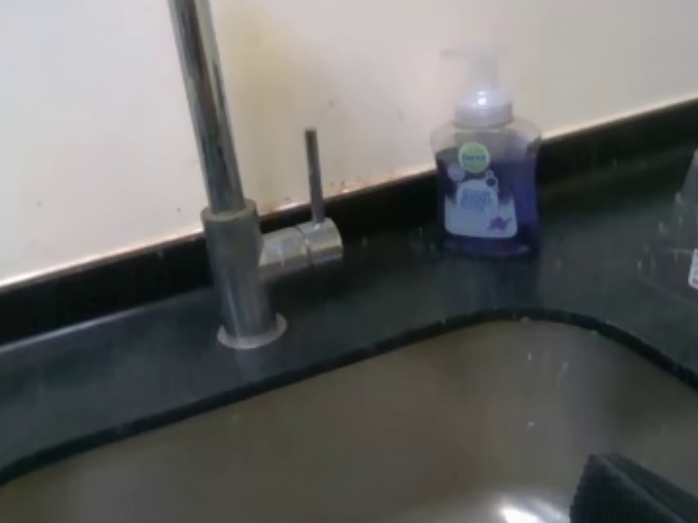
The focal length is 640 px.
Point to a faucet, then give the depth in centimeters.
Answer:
(210, 107), 38.5 centimeters

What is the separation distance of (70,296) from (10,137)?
12.8cm

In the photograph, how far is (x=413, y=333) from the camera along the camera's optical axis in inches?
17.72

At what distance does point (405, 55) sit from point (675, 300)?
0.932 ft

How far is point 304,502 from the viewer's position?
0.447 meters

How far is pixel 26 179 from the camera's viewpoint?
17.62 inches

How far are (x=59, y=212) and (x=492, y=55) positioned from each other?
405 mm

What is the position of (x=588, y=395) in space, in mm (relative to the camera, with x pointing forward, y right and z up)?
(452, 158, -90)

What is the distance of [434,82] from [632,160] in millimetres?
251

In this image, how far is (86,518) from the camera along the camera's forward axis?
378 millimetres

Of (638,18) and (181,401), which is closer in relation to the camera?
(181,401)

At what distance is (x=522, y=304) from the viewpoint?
46.8 centimetres

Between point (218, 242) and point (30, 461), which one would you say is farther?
point (218, 242)

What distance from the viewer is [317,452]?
44.1 centimetres

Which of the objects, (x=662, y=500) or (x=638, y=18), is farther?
(x=638, y=18)

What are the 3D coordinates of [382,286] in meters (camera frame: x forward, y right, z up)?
(0.509, 0.024, -0.020)

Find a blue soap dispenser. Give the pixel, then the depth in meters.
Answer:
(485, 175), 0.515 meters

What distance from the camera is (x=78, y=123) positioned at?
1.482ft

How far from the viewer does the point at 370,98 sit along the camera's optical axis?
1.829 feet
